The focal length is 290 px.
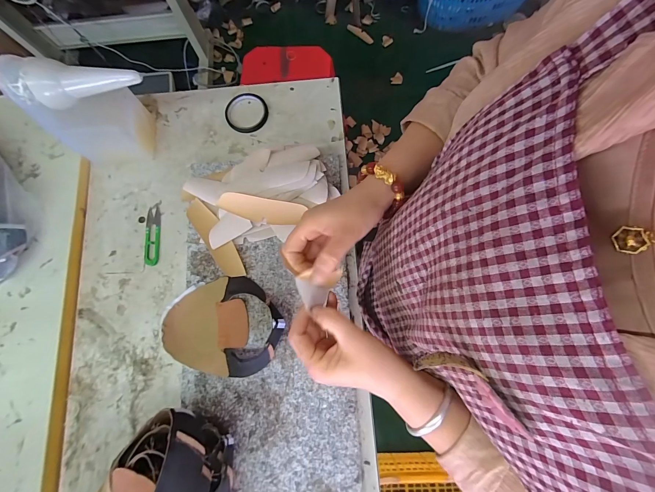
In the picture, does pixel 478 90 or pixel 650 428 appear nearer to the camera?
pixel 650 428

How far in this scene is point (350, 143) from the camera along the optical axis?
4.474 ft

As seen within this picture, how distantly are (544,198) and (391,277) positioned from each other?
153mm

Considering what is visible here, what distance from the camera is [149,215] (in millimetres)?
593

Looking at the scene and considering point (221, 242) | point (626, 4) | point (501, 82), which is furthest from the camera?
point (221, 242)

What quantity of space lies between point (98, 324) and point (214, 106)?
497mm

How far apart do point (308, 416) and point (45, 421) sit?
0.454 metres

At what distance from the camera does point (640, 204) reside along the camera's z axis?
0.140 meters

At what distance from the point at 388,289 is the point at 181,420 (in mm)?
350

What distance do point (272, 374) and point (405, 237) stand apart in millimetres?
374

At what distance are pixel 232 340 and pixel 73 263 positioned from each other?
357 mm

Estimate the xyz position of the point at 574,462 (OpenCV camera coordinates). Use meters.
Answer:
(0.126, 0.111, 0.149)

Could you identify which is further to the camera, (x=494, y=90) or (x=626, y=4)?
(x=494, y=90)

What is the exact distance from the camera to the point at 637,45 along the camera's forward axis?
0.134 metres

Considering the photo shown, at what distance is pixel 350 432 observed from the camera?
1.580 feet

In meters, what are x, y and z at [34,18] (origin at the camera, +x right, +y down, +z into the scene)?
(-1.276, -0.987, 1.266)

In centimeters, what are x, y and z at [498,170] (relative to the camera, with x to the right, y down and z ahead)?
(10.3, -4.6, 17.6)

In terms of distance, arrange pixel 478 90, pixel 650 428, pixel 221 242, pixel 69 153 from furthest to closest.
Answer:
pixel 69 153 → pixel 221 242 → pixel 478 90 → pixel 650 428

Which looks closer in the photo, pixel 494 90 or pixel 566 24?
pixel 566 24

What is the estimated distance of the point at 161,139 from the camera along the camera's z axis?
628 mm

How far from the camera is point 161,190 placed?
606 mm

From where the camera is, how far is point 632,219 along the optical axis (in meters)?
0.141

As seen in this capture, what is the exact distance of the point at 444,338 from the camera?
8.00 inches
